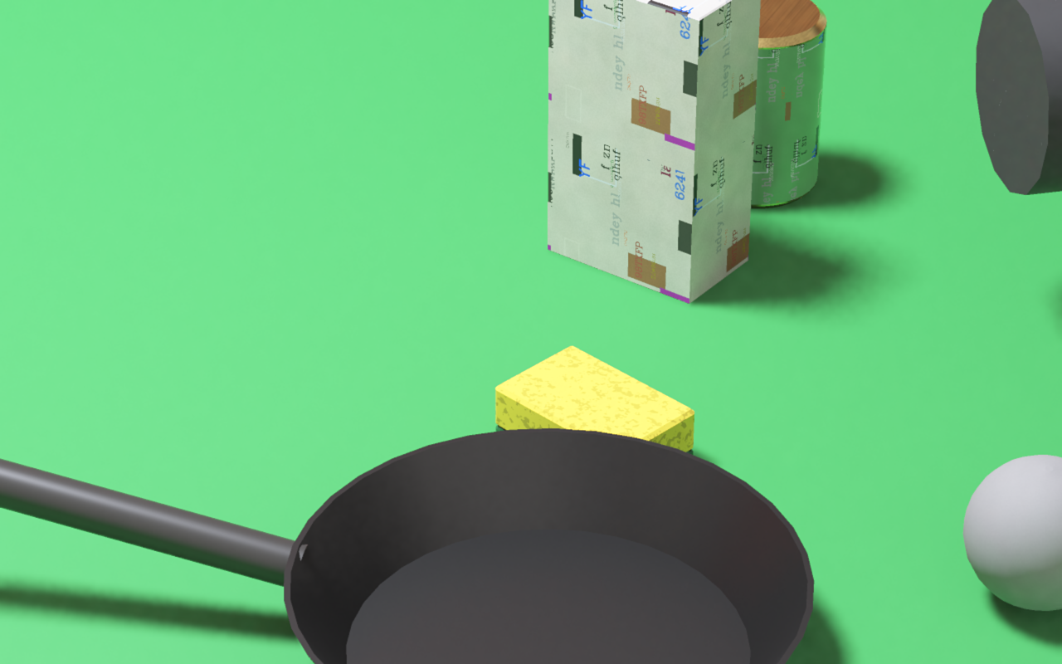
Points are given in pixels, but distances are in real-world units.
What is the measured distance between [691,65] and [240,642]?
0.400 m

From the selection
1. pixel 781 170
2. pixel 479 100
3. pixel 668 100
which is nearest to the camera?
pixel 668 100

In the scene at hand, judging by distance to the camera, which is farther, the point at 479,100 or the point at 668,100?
the point at 479,100

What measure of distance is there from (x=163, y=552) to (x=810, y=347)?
1.312ft

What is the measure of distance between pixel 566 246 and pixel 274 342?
0.596ft

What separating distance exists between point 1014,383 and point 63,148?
0.593m

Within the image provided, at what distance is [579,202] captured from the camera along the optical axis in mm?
1628

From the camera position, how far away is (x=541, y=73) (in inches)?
72.65

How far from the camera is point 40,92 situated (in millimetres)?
1822

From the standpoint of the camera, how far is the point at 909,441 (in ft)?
4.917

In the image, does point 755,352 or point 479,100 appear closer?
point 755,352

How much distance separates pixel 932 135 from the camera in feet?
5.828

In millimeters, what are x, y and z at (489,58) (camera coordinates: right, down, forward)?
(-27, -174, 1863)

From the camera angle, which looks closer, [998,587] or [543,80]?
[998,587]

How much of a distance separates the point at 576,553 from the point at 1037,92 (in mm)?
333

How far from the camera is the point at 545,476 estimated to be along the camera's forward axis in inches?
56.14

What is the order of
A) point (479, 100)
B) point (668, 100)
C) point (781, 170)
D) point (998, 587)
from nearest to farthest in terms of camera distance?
point (998, 587) → point (668, 100) → point (781, 170) → point (479, 100)

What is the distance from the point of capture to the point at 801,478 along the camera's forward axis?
147.1 cm

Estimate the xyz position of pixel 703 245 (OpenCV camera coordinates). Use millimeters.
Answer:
(94, -47, 1601)

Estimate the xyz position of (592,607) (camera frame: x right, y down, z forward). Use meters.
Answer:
(0.029, 0.129, 1.374)

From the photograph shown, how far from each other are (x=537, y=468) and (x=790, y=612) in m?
0.164

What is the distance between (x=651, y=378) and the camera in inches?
60.96

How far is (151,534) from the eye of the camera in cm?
134.6
